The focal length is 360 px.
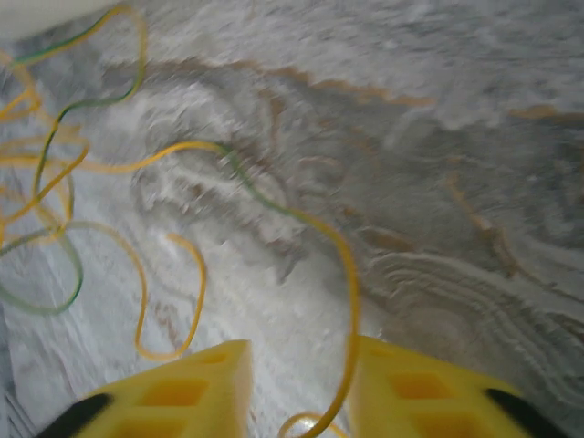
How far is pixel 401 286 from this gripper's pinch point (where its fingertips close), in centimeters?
3.3

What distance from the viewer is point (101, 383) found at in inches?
9.44

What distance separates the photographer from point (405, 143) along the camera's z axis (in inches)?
3.47

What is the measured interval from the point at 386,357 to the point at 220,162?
88 mm

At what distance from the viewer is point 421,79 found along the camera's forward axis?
3.29 inches

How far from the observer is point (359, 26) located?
0.091 metres

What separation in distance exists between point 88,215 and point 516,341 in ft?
0.718

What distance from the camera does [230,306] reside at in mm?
140

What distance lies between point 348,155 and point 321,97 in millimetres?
19

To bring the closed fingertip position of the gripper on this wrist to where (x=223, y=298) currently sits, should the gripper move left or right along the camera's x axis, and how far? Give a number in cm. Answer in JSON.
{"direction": "left", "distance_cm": 2.9}

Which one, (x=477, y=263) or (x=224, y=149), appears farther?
(x=224, y=149)

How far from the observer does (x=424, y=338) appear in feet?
0.303

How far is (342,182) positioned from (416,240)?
0.026m

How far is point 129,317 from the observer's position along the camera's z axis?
0.650 ft

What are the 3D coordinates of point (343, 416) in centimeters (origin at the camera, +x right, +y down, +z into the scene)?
(1.6, 6.3, 11.3)

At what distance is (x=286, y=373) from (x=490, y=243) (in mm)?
83

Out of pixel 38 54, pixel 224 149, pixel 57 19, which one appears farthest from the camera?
pixel 38 54

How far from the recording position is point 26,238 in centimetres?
29.6

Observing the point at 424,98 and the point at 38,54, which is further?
the point at 38,54

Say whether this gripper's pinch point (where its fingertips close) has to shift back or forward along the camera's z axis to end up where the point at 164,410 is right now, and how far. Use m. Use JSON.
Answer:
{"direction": "back", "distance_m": 0.034}

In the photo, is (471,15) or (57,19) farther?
(57,19)

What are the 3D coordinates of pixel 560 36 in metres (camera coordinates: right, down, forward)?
(0.051, -0.035, 0.067)

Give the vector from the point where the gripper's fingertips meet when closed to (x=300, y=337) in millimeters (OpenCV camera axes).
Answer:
(1, 4, 26)

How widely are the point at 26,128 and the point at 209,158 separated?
0.686 feet

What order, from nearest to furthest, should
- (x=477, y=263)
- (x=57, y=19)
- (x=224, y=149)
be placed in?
1. (x=477, y=263)
2. (x=224, y=149)
3. (x=57, y=19)

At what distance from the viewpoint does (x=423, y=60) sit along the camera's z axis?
0.271 feet

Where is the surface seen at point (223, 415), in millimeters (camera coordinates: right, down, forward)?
(-12, 35, 62)
